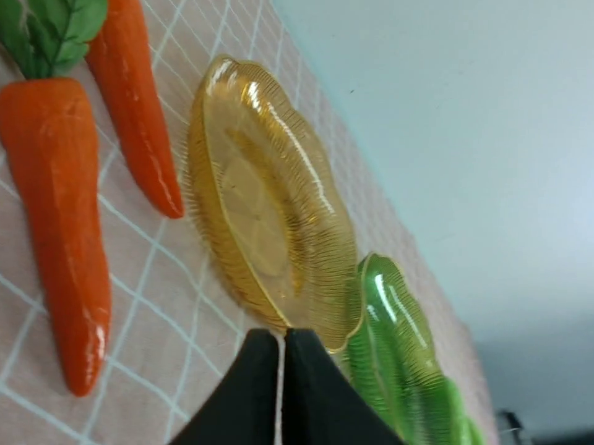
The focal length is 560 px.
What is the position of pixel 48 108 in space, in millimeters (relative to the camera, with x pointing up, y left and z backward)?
(51, 111, -246)

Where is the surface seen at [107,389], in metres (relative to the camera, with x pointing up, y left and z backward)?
(-0.079, 0.089, -0.258)

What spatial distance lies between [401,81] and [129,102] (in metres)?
0.55

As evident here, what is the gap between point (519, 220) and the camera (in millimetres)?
971

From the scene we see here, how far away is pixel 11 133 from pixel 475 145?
0.75 m

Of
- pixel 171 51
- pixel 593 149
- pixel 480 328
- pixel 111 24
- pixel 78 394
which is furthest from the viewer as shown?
pixel 480 328

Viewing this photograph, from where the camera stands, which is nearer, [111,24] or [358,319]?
[111,24]

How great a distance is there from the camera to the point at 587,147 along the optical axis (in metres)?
0.86

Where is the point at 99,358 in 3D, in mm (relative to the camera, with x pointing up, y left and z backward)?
(-60, 87, -243)

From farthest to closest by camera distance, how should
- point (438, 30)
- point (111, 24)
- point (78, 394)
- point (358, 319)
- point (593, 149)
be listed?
point (593, 149)
point (438, 30)
point (358, 319)
point (111, 24)
point (78, 394)

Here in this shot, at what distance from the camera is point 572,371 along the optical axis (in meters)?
1.26

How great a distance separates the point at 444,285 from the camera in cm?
110.2

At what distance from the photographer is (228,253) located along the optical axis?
14.28 inches

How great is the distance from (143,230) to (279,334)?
13.3 centimetres

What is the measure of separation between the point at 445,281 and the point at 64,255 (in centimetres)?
94.6

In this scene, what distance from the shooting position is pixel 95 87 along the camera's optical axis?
336mm

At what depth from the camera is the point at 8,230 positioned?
0.24m

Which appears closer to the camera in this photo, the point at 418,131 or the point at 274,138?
the point at 274,138

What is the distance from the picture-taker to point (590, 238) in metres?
0.98

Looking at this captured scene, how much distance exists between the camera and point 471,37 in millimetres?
756

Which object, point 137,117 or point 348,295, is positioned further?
point 348,295

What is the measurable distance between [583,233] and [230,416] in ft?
3.36

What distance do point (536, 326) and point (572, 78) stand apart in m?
0.57
